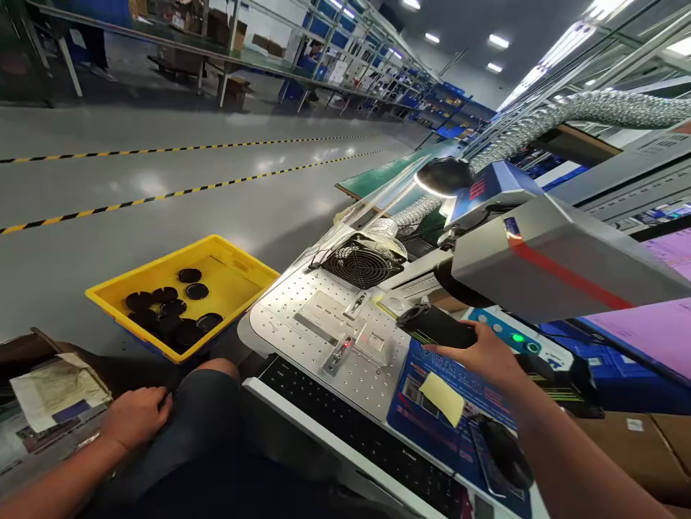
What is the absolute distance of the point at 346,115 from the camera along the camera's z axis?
765.3cm

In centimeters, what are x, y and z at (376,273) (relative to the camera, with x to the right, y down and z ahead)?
(7.1, 4.5, 59.5)

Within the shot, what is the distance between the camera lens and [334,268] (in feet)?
2.050

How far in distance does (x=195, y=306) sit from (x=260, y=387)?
53.9cm

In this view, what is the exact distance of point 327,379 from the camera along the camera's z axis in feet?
1.384

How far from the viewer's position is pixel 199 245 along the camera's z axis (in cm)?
76.8

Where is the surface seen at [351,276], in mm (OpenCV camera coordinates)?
(13, 58, 627)

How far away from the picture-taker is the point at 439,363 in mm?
624

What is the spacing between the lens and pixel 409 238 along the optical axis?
1.184 meters

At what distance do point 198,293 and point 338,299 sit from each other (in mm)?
551

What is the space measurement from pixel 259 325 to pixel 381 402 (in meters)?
0.295

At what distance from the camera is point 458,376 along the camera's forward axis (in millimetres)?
629

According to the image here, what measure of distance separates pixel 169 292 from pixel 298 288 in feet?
1.873

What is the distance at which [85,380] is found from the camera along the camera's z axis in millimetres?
323

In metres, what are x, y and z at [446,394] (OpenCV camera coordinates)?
(0.210, 0.388, 0.564)

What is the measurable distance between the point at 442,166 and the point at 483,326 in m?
0.378

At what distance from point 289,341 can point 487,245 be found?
1.207 feet

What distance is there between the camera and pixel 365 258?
575 mm
